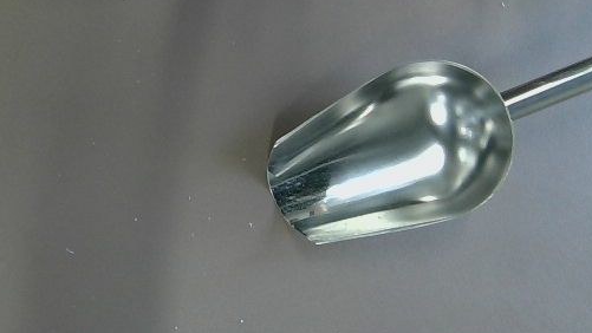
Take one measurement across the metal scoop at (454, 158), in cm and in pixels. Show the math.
Physical size ≈ 9.6 cm
Endpoints: (435, 61), (465, 212)
Size in pixels = √((465 − 435)² + (212 − 61)²) = 154 px
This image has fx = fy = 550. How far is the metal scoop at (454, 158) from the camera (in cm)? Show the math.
Depth = focal length × physical size / size in pixels = 550 × 9.6 / 154 = 34.3 cm
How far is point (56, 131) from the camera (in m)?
0.357
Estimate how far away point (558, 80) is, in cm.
34.5
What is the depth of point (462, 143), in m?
0.340
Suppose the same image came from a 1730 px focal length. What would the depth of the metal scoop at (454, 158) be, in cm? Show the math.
Depth = focal length × physical size / size in pixels = 1730 × 9.6 / 154 = 107.8 cm
